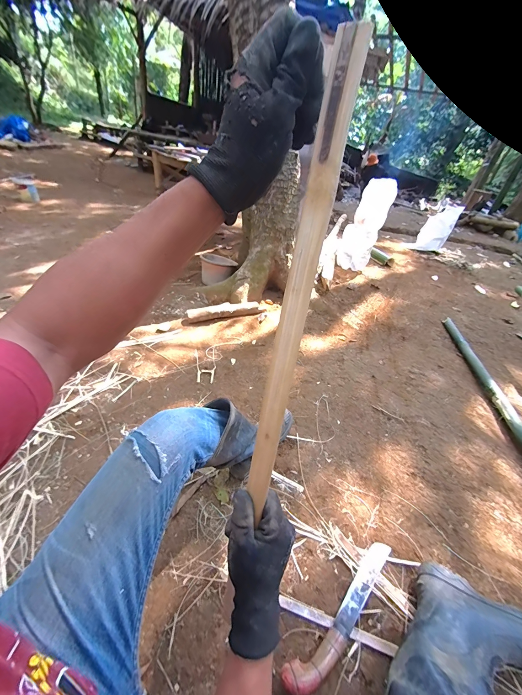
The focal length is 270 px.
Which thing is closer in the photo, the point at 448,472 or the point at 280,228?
the point at 448,472

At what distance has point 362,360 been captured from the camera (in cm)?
128.9

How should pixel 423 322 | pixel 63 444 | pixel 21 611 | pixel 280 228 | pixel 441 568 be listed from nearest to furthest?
pixel 21 611 < pixel 441 568 < pixel 63 444 < pixel 423 322 < pixel 280 228

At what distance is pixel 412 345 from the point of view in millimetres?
1412

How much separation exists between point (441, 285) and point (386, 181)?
0.895 m

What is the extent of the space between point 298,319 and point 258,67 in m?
0.197

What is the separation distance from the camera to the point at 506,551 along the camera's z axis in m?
0.681

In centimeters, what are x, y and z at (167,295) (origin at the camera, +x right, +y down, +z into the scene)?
(-60.2, -33.9, 175.2)

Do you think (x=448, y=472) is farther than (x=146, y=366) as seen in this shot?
No

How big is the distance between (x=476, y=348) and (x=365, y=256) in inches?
40.57

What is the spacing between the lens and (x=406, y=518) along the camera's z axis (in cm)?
73.0

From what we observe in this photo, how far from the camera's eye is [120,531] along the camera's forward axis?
14.81 inches

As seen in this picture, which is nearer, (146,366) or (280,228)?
(146,366)

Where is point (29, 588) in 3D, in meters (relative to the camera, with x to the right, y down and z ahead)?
(-0.300, 0.312, 0.350)

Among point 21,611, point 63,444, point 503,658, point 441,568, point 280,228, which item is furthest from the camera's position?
point 280,228

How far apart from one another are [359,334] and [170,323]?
104.9 cm

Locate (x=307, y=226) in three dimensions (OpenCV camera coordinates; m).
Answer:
(0.040, -0.103, 0.231)

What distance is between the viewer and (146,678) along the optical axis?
482mm

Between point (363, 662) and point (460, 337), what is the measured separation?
4.642ft

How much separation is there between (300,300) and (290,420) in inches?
27.59

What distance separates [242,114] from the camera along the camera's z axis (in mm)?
206

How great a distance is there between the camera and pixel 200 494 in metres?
0.748

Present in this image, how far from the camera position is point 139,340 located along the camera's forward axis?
1.328 m
